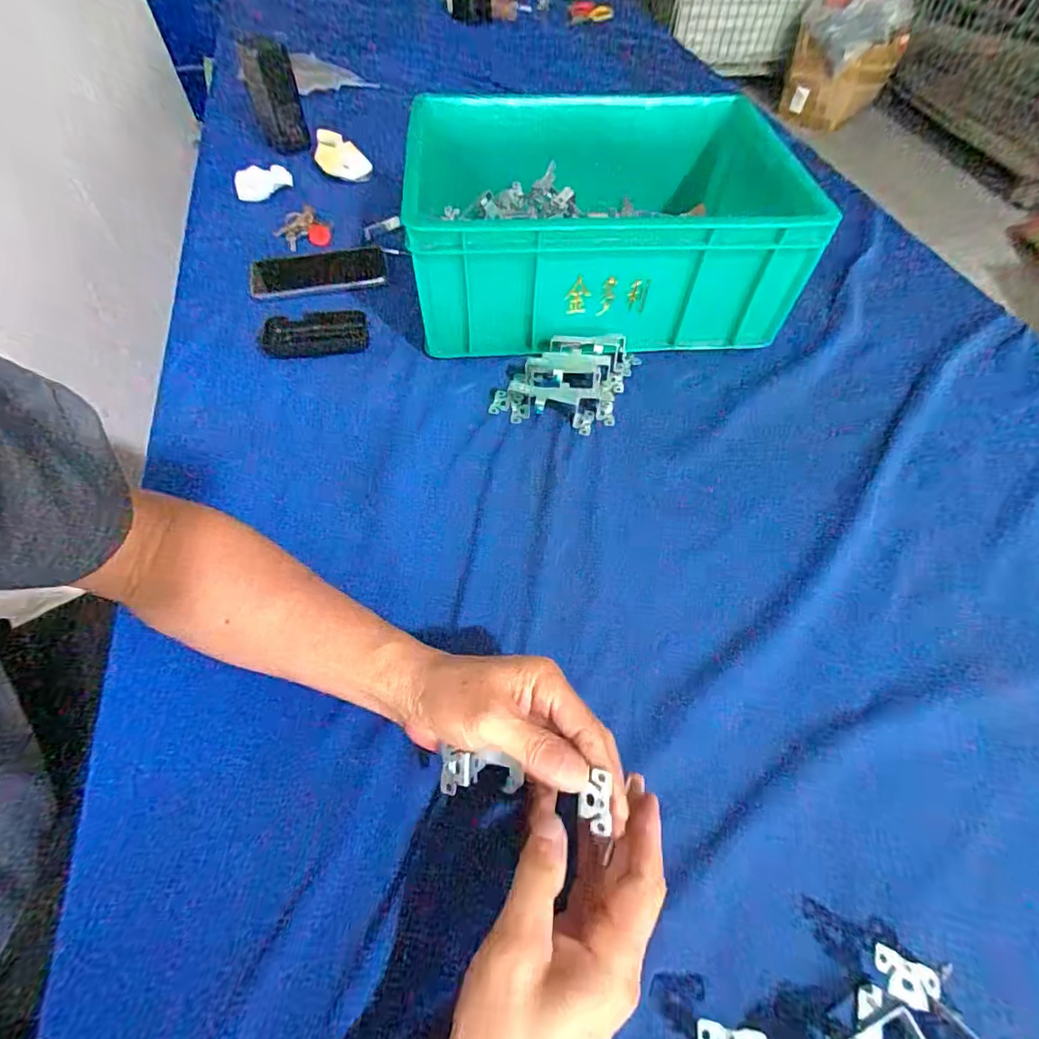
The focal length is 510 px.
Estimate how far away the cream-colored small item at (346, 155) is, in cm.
76.9
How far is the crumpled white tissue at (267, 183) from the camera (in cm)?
72.7
